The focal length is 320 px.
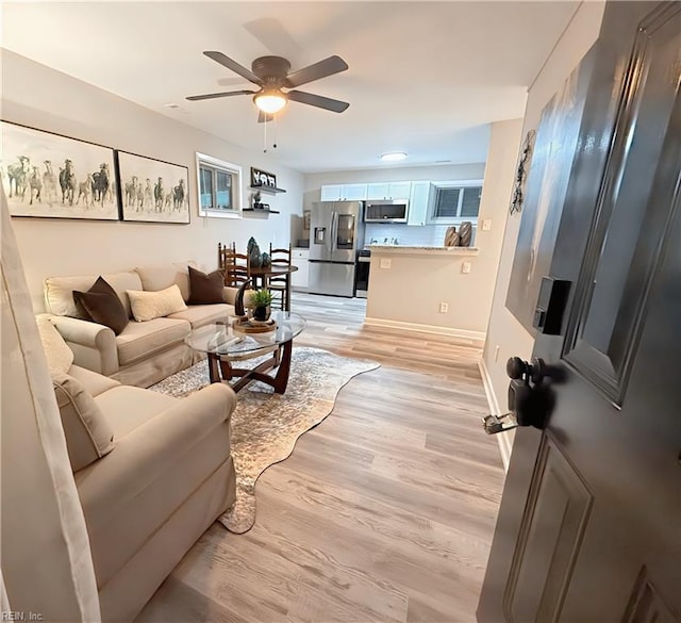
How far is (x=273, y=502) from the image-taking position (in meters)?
1.53

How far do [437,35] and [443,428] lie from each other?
2487mm

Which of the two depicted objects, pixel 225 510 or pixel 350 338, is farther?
pixel 350 338

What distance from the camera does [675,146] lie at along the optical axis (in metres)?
0.42

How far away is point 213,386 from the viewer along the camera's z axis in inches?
52.6

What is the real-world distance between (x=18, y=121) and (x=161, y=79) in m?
1.06

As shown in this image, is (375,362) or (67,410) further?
(375,362)

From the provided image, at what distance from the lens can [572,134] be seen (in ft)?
4.41

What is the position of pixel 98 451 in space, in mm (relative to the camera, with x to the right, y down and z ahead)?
(-697, 401, 920)

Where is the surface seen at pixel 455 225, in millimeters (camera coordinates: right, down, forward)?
(2052, -1532, 5684)

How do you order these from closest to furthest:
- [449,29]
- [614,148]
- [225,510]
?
[614,148] < [225,510] < [449,29]

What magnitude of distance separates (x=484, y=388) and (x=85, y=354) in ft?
10.1

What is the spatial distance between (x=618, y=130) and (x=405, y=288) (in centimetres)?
374

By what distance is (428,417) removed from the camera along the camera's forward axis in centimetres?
230

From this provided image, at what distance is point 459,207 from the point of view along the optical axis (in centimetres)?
564

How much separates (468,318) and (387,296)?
3.51 feet

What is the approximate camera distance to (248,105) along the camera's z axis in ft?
10.3

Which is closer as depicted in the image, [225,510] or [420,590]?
[420,590]

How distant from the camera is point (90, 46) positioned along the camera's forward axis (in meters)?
2.17

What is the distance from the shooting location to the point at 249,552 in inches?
50.9

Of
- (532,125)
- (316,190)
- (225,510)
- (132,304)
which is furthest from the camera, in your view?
(316,190)

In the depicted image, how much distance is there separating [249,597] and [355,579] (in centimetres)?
39

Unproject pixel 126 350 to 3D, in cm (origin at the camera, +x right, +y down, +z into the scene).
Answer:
(-154, 28, 230)
